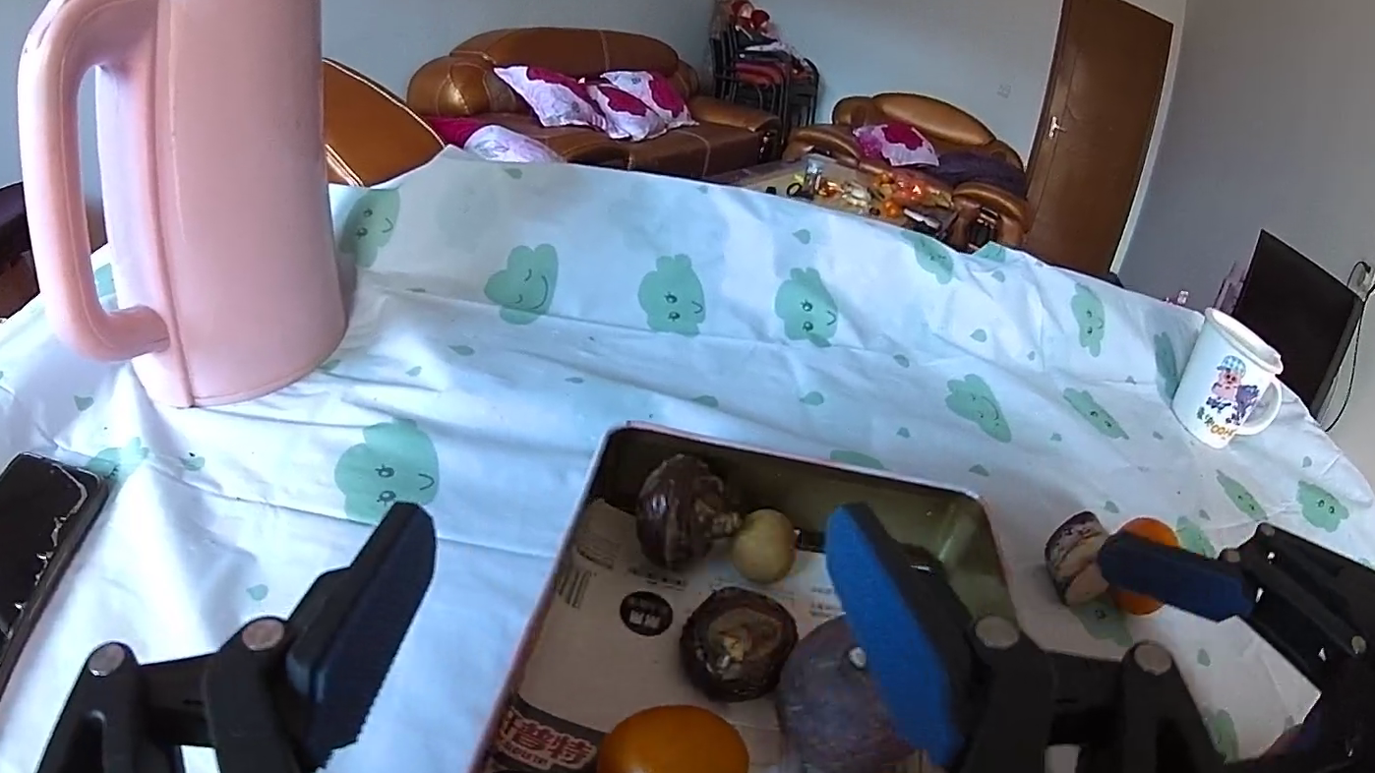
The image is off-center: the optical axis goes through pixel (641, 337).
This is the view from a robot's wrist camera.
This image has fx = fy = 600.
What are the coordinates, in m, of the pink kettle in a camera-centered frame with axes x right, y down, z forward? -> (-0.184, -0.077, 0.219)
